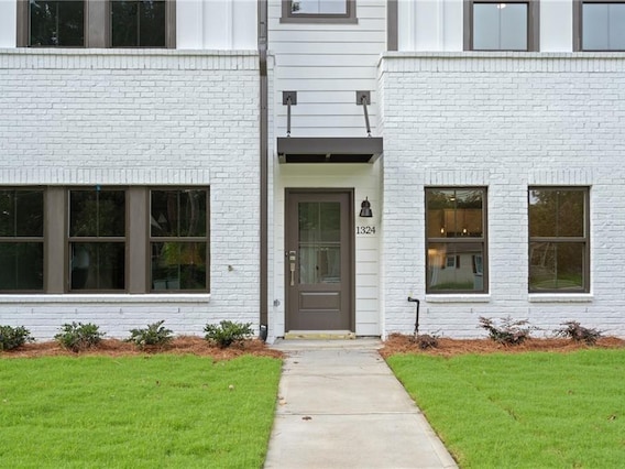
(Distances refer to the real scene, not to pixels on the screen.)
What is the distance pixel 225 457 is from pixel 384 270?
17.9ft

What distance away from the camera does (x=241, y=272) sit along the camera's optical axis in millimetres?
9227

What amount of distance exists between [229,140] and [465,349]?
462cm

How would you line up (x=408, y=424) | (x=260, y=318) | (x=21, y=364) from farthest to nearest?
1. (x=260, y=318)
2. (x=21, y=364)
3. (x=408, y=424)

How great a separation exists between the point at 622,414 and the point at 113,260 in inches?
276

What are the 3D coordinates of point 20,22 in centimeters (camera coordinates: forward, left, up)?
(935, 446, 323)

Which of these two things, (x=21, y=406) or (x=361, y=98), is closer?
(x=21, y=406)

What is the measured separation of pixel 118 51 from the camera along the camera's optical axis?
9.21 m

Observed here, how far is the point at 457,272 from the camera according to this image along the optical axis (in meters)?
9.63

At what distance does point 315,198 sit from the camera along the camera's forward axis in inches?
402

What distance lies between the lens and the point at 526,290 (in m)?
9.48

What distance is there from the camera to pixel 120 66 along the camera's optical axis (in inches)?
364

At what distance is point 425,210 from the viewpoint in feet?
31.3

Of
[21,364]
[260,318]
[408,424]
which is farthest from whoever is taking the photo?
[260,318]

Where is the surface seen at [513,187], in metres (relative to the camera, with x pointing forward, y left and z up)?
(9.53, -3.10, 0.72)

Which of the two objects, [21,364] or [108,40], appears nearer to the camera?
[21,364]

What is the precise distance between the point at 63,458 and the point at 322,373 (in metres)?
3.69

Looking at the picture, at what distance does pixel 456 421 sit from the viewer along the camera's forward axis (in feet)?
17.3

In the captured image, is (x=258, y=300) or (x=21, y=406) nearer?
(x=21, y=406)

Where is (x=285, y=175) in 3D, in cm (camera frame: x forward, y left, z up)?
(1006, 44, 96)

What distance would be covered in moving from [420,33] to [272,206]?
3575 millimetres

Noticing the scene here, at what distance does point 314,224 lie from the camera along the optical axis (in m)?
10.2

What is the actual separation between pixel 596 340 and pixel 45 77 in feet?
29.6
